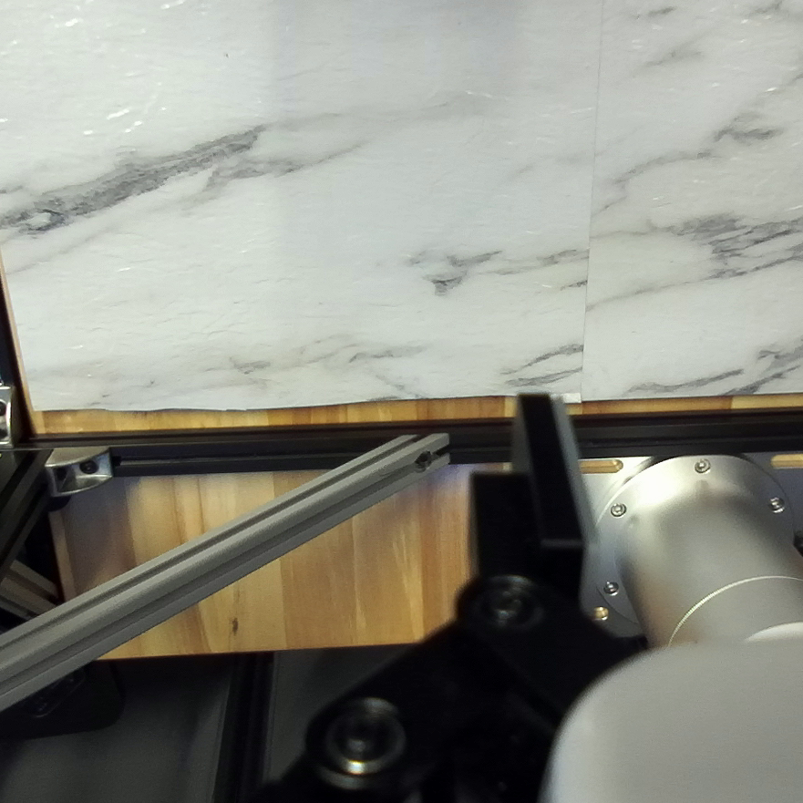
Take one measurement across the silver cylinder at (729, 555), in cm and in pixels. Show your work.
Physical size ≈ 9.2 cm
Opposite edges: (633, 605), (789, 526)
Size in pixels = sqrt((789 - 633)^2 + (605 - 526)^2) = 175 px
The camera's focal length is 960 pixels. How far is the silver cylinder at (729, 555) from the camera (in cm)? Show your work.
Distance = focal length * physical size / size in pixels = 960 * 9.2 / 175 = 50.5 cm
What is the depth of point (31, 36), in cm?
45.2
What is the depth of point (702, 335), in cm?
54.1
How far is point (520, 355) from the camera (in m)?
0.537
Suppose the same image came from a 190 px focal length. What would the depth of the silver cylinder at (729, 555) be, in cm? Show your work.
Distance = focal length * physical size / size in pixels = 190 * 9.2 / 175 = 10.0 cm
